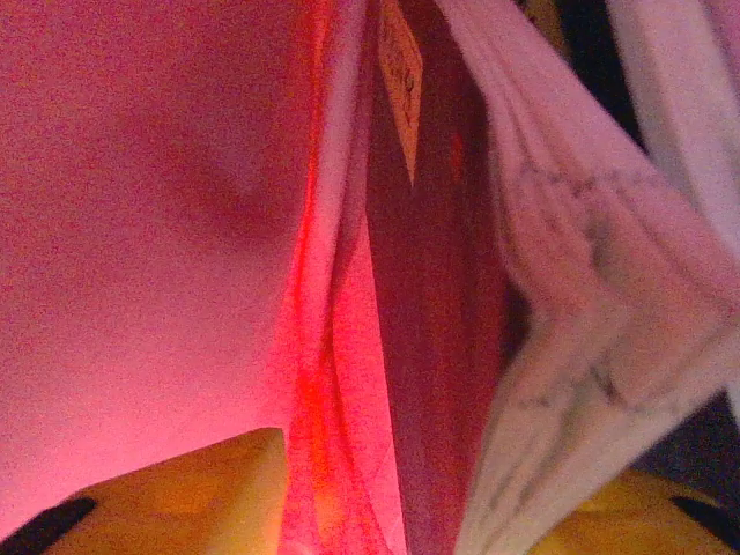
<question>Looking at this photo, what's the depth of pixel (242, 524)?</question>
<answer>~6.8 cm</answer>
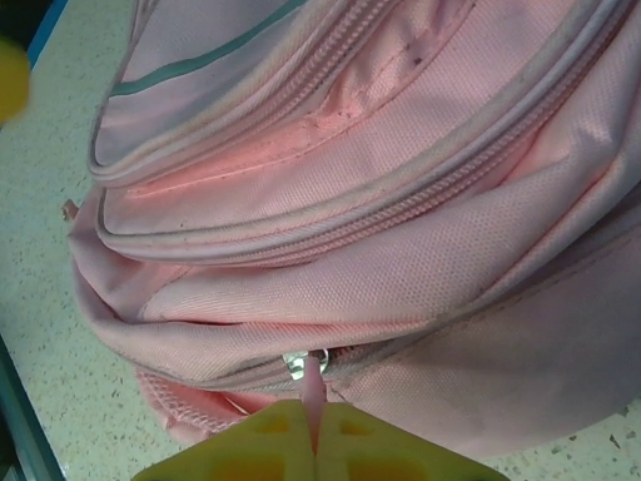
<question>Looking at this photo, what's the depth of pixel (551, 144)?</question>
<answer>~10.1 cm</answer>
